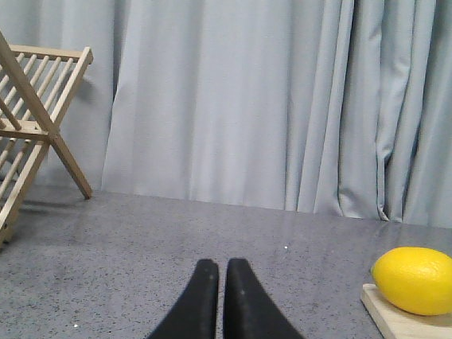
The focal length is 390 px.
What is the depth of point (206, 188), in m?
0.816
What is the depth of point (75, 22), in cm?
74.4
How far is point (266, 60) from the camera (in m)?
0.743
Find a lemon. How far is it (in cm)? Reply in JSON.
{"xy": [418, 278], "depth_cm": 38.3}
